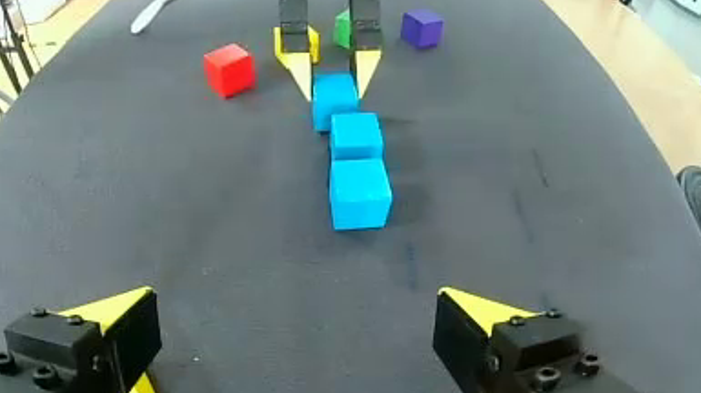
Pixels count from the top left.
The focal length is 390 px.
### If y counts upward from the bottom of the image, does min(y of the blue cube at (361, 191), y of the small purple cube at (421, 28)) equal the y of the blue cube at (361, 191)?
yes

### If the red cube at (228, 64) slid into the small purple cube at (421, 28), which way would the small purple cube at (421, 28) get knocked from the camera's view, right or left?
right

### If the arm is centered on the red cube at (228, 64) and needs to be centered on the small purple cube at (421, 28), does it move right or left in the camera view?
right

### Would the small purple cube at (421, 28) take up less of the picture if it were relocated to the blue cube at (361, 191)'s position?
no

